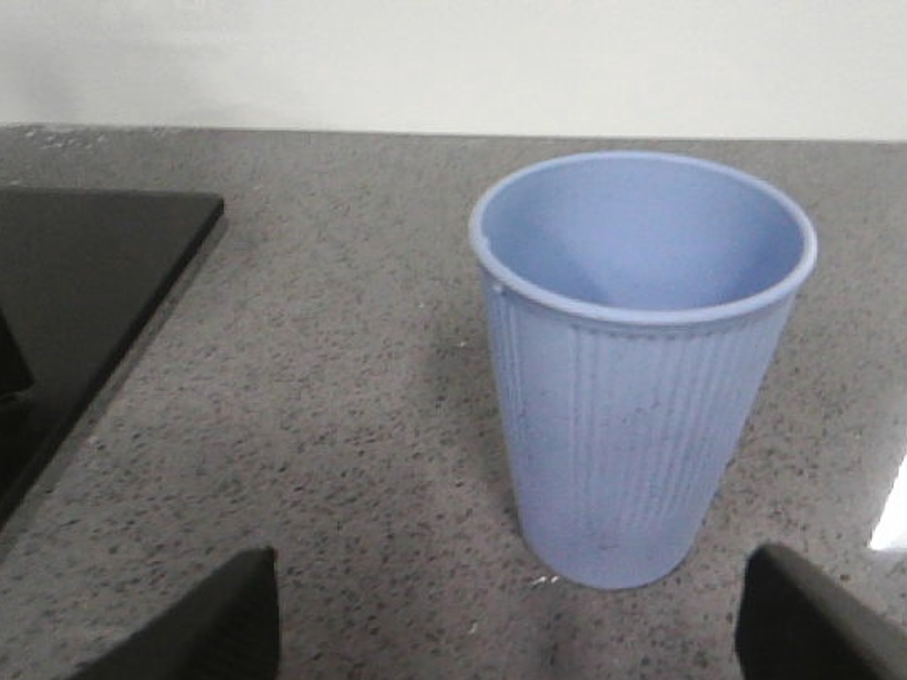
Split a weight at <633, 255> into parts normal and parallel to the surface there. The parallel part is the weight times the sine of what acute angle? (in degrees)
78 degrees
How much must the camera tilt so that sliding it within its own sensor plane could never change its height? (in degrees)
53 degrees
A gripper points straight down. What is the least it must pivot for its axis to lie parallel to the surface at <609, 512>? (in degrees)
8 degrees
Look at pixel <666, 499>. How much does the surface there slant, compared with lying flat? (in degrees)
83 degrees
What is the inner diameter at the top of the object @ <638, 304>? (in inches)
3.0 in
